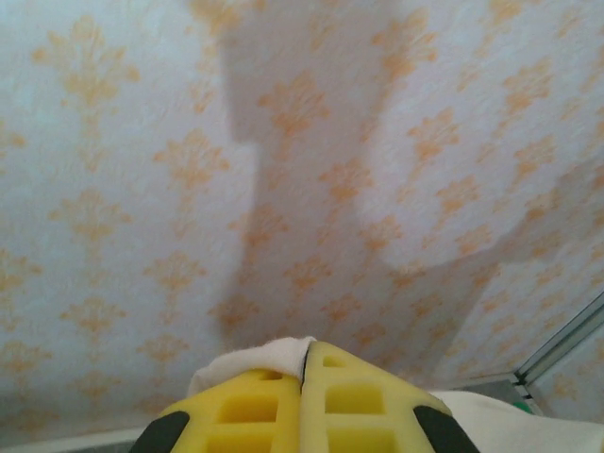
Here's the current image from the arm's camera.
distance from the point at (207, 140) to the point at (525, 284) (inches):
21.6
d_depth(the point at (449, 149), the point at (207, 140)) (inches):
3.0
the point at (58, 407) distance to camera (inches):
17.3
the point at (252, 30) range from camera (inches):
9.6
